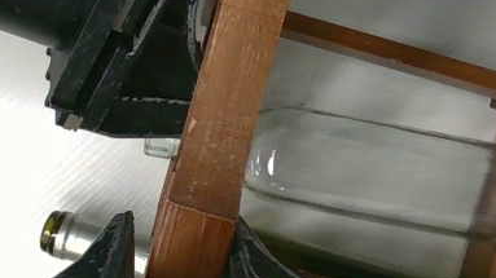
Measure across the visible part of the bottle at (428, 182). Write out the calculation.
Physical size ≈ 6.3 cm
Edge pixels: (420, 228), (438, 134)
Apparent size = √((438 - 420)² + (228 - 134)²) = 96 px
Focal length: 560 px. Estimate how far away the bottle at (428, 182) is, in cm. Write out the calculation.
Depth = focal length · physical size / apparent size = 560 · 6.3 / 96 = 36.8 cm
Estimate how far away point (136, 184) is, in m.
0.375
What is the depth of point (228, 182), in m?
0.124
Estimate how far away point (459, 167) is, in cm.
36.7
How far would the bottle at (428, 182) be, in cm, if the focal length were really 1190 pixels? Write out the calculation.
Depth = focal length · physical size / apparent size = 1190 · 6.3 / 96 = 78.1 cm
